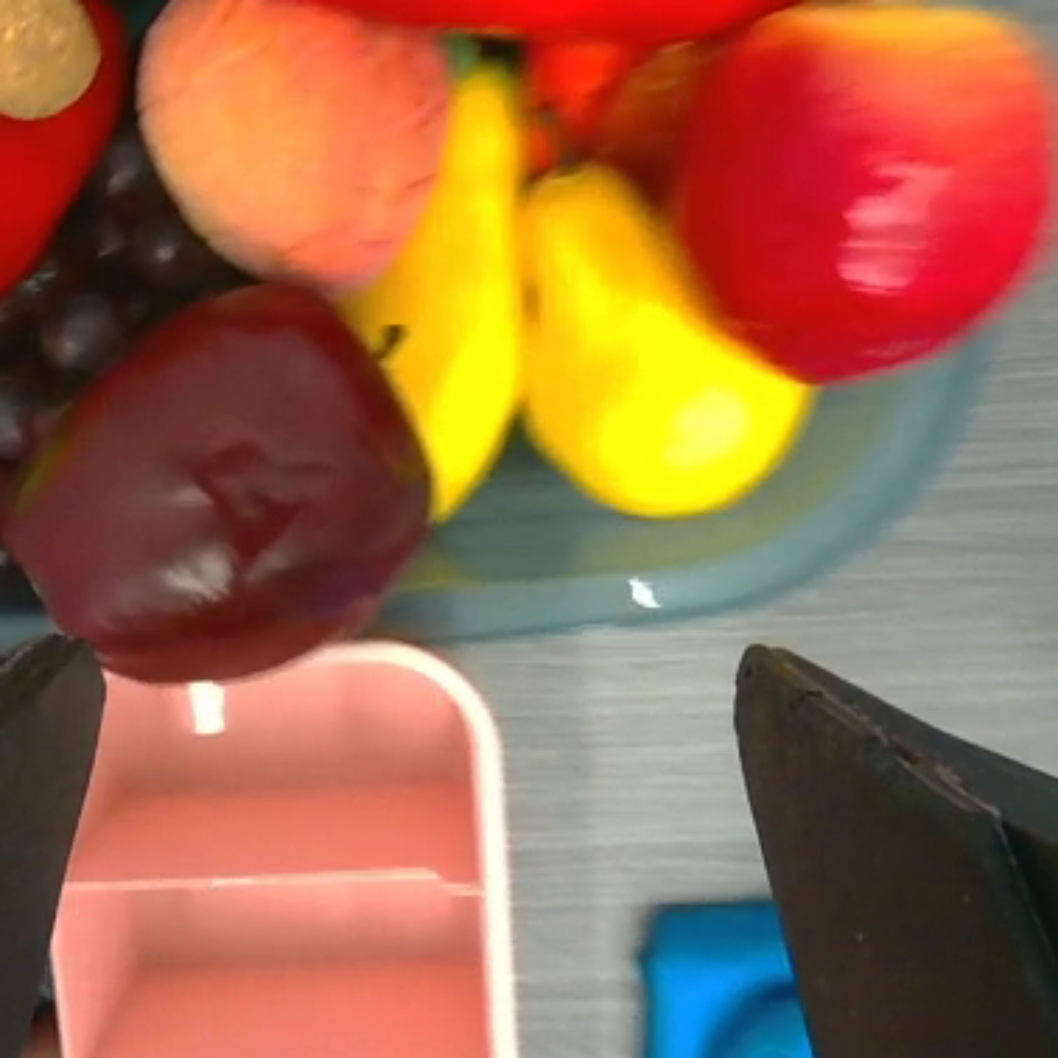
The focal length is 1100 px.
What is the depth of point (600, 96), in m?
0.241
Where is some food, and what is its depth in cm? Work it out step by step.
Location: (289, 118)
Edge pixels: (138, 102), (431, 175)
Apparent span = sqrt((431 - 138)^2 + (175 - 102)^2) = 302 px
True span: about 6.0 cm
Distance = focal length * true span / apparent span = 1100 * 6.0 / 302 = 21.9 cm
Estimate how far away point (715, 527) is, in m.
0.266
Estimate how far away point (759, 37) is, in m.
0.203
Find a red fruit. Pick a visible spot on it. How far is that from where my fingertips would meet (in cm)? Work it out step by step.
Where the fingertips would meet: at (414, 667), depth: about 14.9 cm
Red fruit: at (216, 519), depth: about 20.6 cm
Forward = object depth - fingertip depth = 20.6 - 14.9 = 5.7 cm
Right of the fingertips: about -3.8 cm
Down from the fingertips: about -2.1 cm
Distance = sqrt(forward^2 + right^2 + down^2) = sqrt(5.7^2 + (-3.8)^2 + (-2.1)^2) = 7.2 cm
